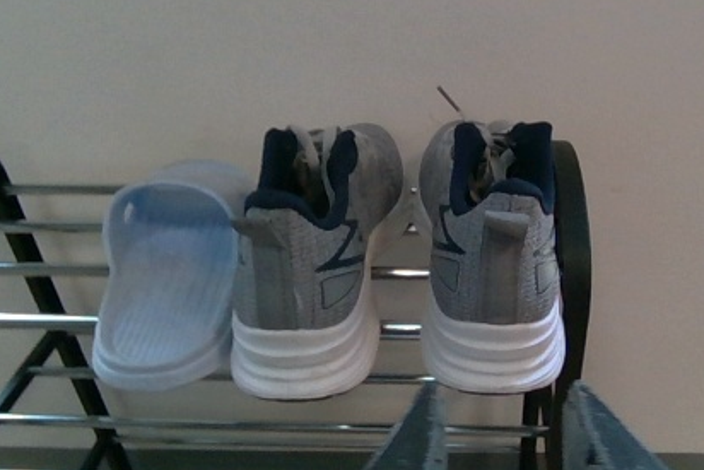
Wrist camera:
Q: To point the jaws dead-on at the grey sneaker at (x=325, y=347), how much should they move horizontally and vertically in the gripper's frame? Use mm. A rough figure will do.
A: 72 to the left / 148 down
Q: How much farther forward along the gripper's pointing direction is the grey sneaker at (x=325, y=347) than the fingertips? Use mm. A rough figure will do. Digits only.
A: 200
